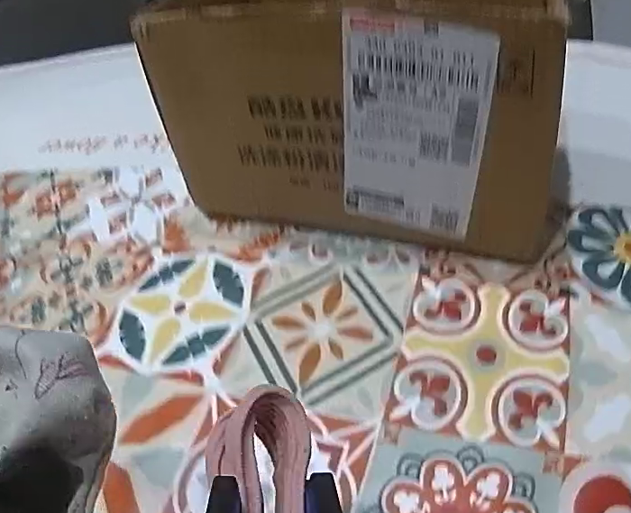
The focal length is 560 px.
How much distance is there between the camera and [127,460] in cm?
25.5

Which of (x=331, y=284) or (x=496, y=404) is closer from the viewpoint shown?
(x=496, y=404)

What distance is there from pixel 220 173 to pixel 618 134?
315 millimetres

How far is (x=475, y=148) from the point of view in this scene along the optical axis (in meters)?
0.268

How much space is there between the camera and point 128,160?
18.30 inches

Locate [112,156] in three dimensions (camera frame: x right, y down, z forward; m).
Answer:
(-0.181, -0.095, 0.476)

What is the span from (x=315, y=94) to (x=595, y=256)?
0.622ft

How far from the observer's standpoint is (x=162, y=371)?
0.961 ft

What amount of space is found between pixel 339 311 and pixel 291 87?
0.124m

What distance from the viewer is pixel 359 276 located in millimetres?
323

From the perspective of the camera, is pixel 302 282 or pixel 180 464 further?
pixel 302 282

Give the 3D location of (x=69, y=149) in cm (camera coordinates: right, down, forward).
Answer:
(-23.9, -11.3, 50.7)

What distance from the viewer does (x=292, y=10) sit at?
24.9 centimetres

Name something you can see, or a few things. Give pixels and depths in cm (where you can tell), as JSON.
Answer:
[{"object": "box", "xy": [370, 86], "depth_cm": 26.4}, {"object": "pink hair band", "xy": [267, 446]}]

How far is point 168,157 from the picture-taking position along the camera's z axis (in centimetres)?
45.4

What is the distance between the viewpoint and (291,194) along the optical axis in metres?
0.337

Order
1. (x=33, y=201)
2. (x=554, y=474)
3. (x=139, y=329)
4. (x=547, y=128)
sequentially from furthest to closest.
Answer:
(x=33, y=201) → (x=139, y=329) → (x=547, y=128) → (x=554, y=474)

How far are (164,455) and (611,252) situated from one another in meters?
0.285
